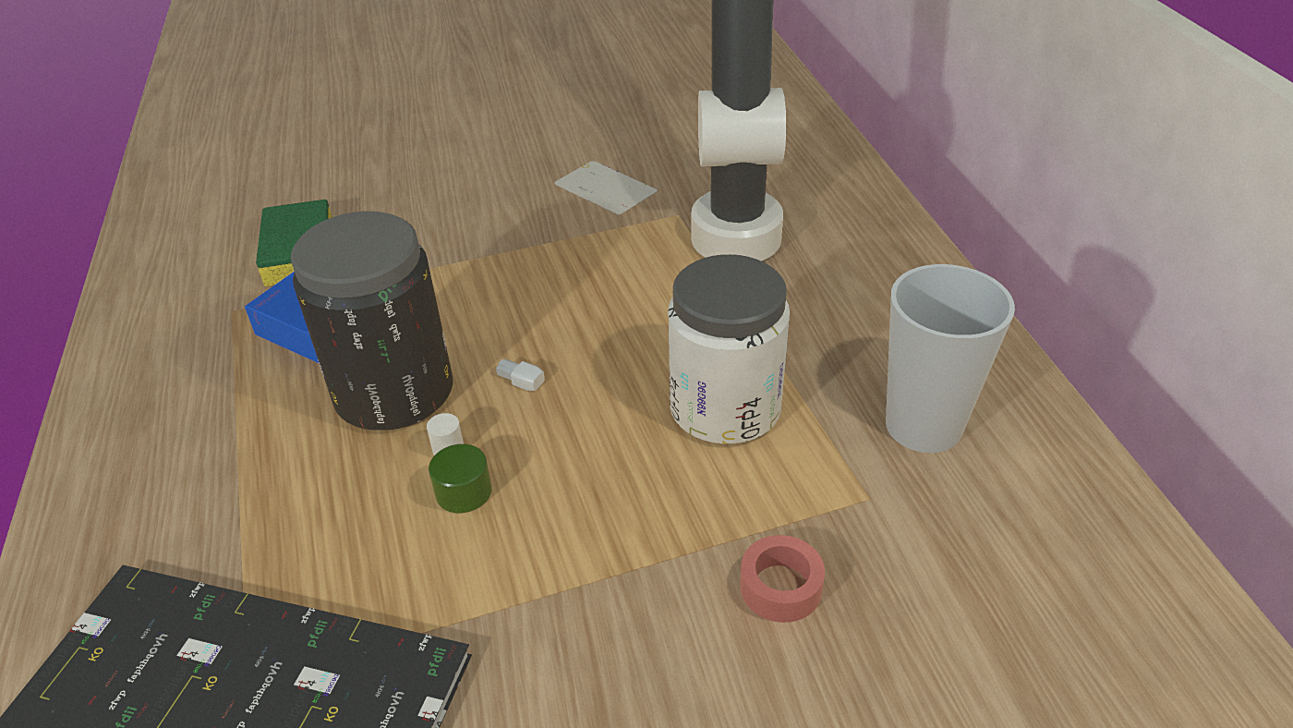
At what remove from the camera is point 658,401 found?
2.334 ft

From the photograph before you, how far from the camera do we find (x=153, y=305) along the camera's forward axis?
32.06 inches

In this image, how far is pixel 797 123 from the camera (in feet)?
3.322

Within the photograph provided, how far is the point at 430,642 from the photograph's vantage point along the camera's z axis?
55.5 cm

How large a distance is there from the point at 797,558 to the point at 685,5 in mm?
872

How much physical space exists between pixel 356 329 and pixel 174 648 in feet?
0.696

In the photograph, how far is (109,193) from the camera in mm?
2229

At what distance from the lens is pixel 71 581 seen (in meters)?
0.608

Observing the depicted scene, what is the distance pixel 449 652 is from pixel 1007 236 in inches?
28.98

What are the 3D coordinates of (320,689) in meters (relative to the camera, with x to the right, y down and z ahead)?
(-0.177, 0.177, 0.535)

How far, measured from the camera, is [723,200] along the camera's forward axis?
0.808 metres

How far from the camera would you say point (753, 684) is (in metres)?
0.543

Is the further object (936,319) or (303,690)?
(936,319)

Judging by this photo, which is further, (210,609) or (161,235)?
(161,235)

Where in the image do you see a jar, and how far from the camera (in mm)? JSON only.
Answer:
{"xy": [373, 319], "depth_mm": 626}

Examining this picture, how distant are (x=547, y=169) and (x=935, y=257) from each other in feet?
1.231

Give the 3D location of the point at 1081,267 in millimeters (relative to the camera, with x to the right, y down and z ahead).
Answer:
(400, -89, 907)

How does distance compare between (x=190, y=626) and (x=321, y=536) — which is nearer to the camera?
(x=190, y=626)
